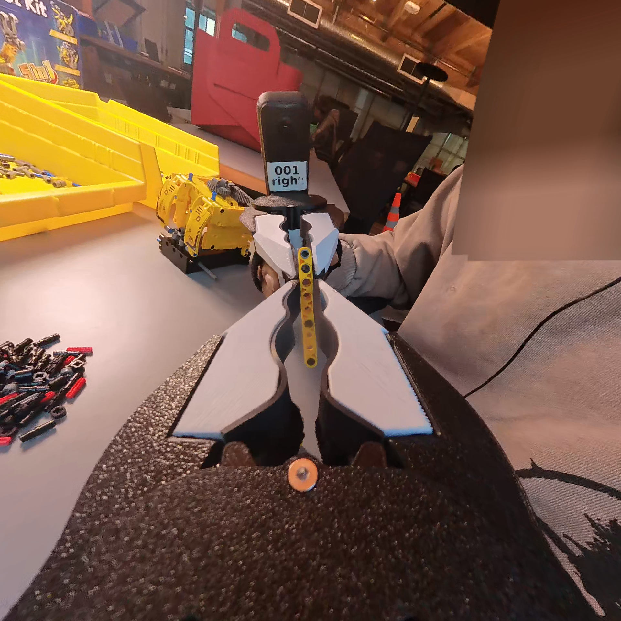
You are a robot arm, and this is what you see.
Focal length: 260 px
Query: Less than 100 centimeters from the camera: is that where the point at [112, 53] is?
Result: no
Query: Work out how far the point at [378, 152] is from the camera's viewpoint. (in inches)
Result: 46.7 inches
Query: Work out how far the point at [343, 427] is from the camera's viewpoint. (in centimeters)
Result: 7.1 centimeters
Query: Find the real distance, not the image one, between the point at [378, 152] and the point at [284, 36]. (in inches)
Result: 219.9 inches
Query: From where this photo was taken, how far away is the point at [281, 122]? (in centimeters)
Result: 22.3 centimeters
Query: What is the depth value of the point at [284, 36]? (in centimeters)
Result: 472.1 centimeters
